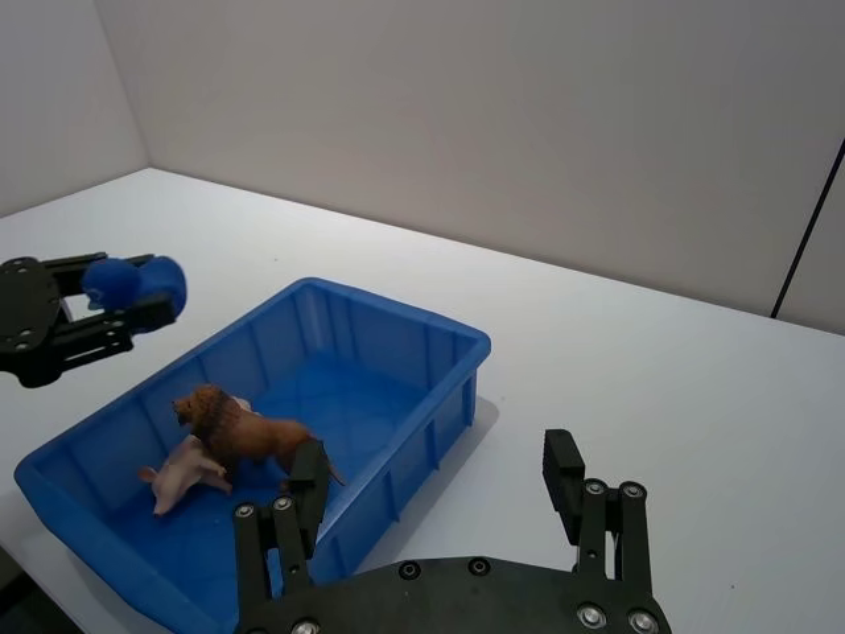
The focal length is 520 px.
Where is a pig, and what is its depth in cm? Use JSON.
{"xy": [189, 465], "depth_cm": 32.9}
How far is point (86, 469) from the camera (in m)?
0.307
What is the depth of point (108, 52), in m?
0.780
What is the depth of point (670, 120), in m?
0.441
